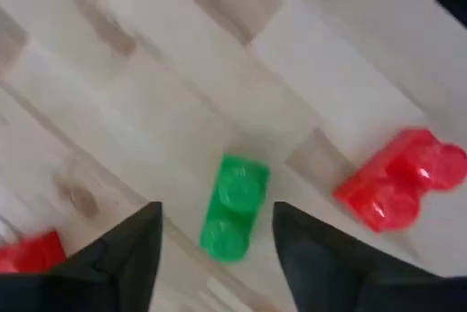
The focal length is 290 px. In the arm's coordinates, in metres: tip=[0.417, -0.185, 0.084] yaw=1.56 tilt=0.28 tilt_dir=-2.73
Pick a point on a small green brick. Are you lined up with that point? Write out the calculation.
Small green brick: pixel (233, 208)
Going straight down, the gripper lands at: (224, 189)
Error right in the picture: about 0.004 m
Error up in the picture: about -0.012 m
Picture right, in the arm's axes = (cos(yaw), sin(yaw)) = (cos(1.56), sin(1.56)) = (0.011, 1.000)
Picture up, in the arm's axes = (-sin(yaw), cos(yaw)) = (-1.000, 0.011)
Move = error right * picture right + error up * picture up = 0.004 * (0.011, 1.000) + (-0.012) * (-1.000, 0.011) = (0.012, 0.004) m
Goal = tip + move = (0.417, -0.185) + (0.012, 0.004) = (0.429, -0.181) m
Length of the move = sqrt(0.012^2 + 0.004^2) = 0.013 m
Lined up (within 0.02 m)? 0.013 < 0.02, so yes
